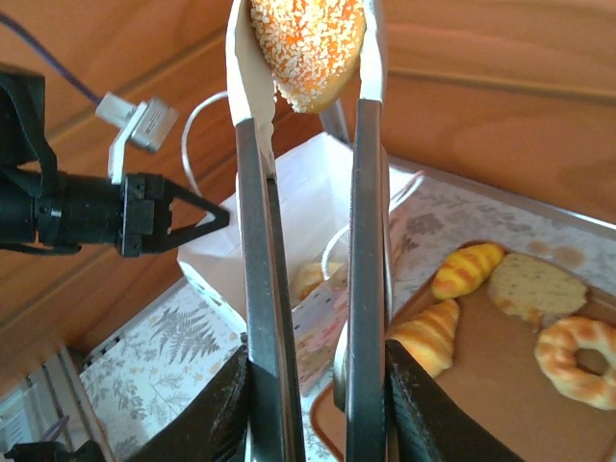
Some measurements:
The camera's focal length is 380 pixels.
Q1. The roll at (465, 270) width?
A1. About 6 cm

Q2. Please compare the bun at (307, 43) and the roll at (465, 270) and say which is nearer to the camera.
A2. The bun

